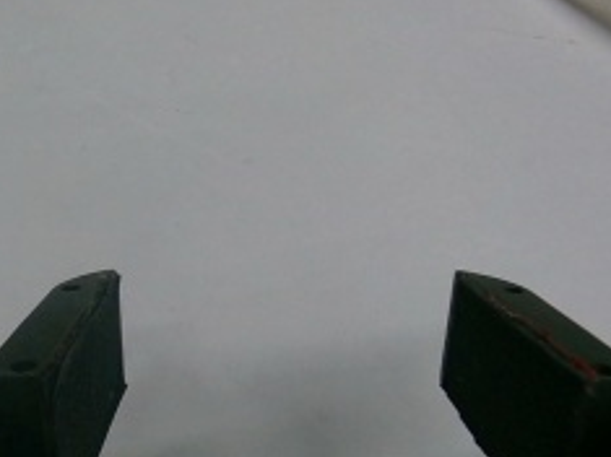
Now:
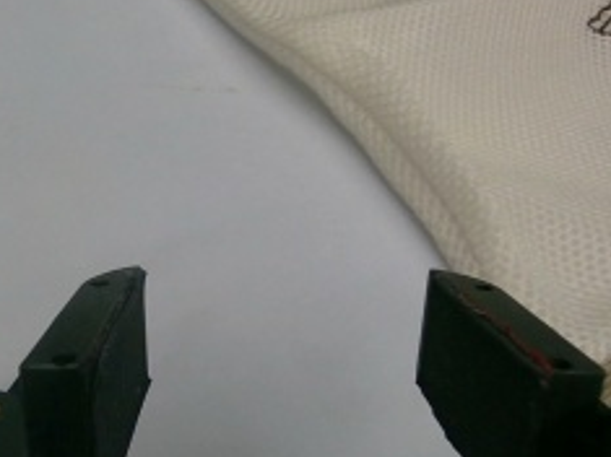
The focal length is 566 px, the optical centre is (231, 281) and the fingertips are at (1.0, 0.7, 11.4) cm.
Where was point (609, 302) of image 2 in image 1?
out of view
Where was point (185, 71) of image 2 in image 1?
[519, 25]
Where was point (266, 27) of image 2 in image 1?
out of view
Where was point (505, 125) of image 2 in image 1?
out of view
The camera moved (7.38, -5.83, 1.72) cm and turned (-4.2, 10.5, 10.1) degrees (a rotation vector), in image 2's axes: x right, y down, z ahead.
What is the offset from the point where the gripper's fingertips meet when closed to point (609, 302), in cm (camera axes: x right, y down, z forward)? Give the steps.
Match in image 1: out of view, so can't triangulate
Estimated depth ≈ 17.7 cm
Right of the camera = (x - centre x) · depth / focal length = (609 - 231) · 17.7 / 566 = 11.8 cm
Down from the camera = (y - centre y) · depth / focal length = (302 - 281) · 17.7 / 566 = 0.7 cm
Offset = (right, down, depth) - fingertips = (11.8, 0.7, 17.7) - (1.0, 0.7, 11.4) = (10.8, 0.0, 6.3) cm
Between the fingers? no
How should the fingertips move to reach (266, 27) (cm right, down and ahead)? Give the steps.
Match in image 1: out of view, so can't triangulate
Estimated depth ≈ 24.8 cm
Right of the camera = (x - centre x) · depth / focal length = (266 - 231) · 24.8 / 566 = 1.5 cm
Down from the camera = (y - centre y) · depth / focal length = (27 - 281) · 24.8 / 566 = -11.1 cm
Offset = (right, down, depth) - fingertips = (1.5, -11.1, 24.8) - (1.0, 0.7, 11.4) = (0.5, -11.8, 13.4) cm
Between the fingers? no
